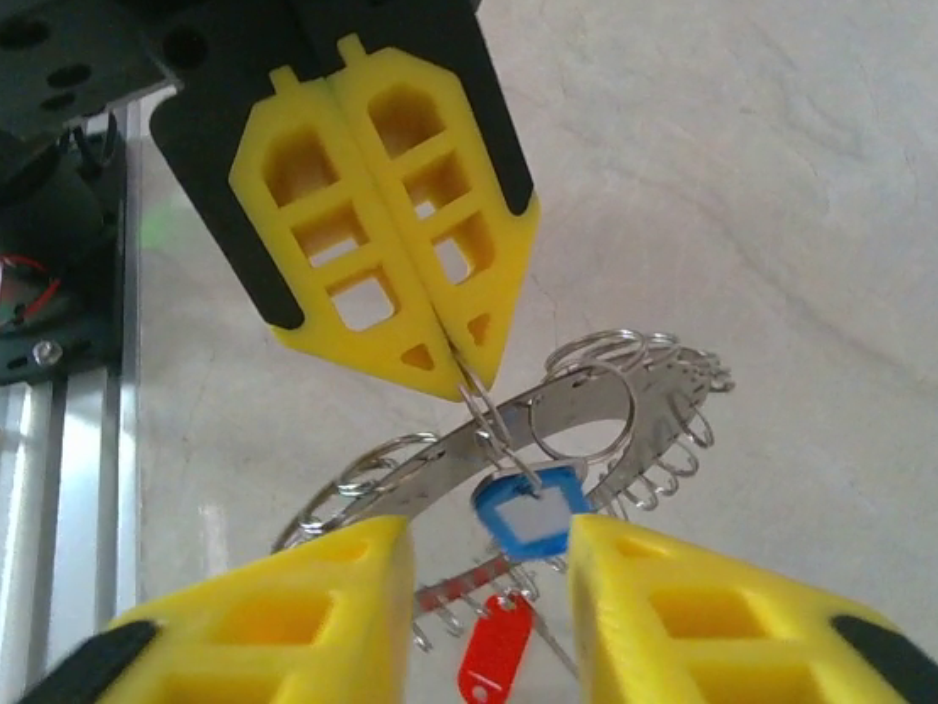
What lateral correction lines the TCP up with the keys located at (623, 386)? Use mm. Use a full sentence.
For the fingers to line up with the keys located at (623, 386), the hand should shift 29 mm right.
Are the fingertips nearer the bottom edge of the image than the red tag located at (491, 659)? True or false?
False.
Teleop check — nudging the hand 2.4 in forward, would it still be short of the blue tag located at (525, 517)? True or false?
false
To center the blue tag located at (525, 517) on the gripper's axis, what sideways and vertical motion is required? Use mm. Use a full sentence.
To line the gripper up with the blue tag located at (525, 517) in its own frame, it should move 8 mm right and 27 mm down.
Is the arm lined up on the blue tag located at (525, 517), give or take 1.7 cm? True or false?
false
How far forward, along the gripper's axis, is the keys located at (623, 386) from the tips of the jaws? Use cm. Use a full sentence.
In the pointing direction, the distance still to close between the jaws and the keys located at (623, 386) is 5.3 cm.
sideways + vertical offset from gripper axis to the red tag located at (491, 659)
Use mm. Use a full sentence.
Aligning the claw with the red tag located at (491, 659) in gripper coordinates takes 3 mm right and 181 mm down.
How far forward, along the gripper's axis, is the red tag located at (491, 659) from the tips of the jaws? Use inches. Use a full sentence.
The red tag located at (491, 659) lies ahead of the gripper tips, along the gripper axis, by 4.4 in.
